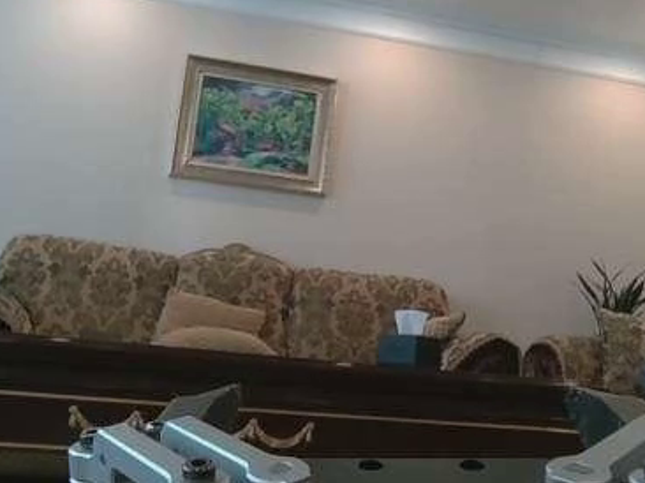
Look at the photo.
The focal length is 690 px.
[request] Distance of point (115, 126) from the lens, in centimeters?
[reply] 348.7 cm
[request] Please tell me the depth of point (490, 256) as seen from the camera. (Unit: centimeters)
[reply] 365.0 cm
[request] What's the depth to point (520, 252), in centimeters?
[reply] 368.1 cm
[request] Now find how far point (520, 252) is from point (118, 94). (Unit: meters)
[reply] 2.239 m
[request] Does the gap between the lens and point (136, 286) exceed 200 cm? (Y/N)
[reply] Y
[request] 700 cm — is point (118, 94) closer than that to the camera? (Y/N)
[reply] Y
